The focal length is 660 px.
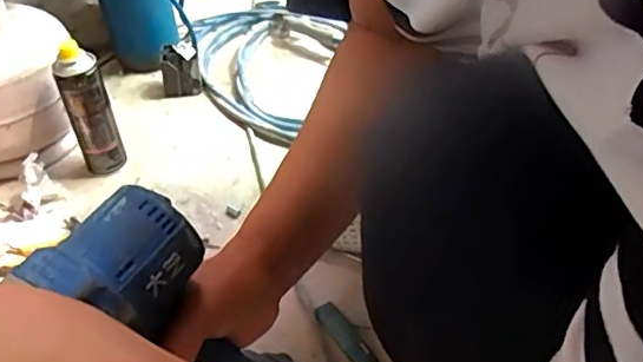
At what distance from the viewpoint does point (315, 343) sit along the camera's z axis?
0.632 m

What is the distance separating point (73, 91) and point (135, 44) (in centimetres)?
28.0

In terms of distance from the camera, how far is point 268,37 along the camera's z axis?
1.089 meters

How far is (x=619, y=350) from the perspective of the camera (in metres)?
0.145

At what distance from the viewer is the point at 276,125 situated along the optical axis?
0.904m

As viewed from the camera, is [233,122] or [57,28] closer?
[57,28]

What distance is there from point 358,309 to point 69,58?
16.73 inches

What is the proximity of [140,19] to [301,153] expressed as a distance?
666 millimetres

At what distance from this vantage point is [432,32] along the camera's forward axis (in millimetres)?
327

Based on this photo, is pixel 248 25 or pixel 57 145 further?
pixel 248 25

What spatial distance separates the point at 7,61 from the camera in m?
0.746

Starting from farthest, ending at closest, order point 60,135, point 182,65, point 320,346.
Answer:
1. point 182,65
2. point 60,135
3. point 320,346

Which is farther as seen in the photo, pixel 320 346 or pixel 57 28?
pixel 57 28

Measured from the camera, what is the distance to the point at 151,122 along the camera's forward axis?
898mm

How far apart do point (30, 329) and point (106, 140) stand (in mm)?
624

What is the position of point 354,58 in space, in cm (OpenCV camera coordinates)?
(2.3, -8.5, 45.5)

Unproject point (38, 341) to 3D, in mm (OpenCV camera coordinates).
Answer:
(-91, 52, 208)

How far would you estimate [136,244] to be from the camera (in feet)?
0.988

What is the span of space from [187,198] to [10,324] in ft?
1.924

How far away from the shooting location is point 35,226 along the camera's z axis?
0.764 meters

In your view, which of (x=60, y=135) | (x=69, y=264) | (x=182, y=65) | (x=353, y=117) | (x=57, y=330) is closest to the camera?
(x=57, y=330)

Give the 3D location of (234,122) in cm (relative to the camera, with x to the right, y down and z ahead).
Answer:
(-12.0, -8.1, 89.9)

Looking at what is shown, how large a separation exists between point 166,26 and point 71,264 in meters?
0.800
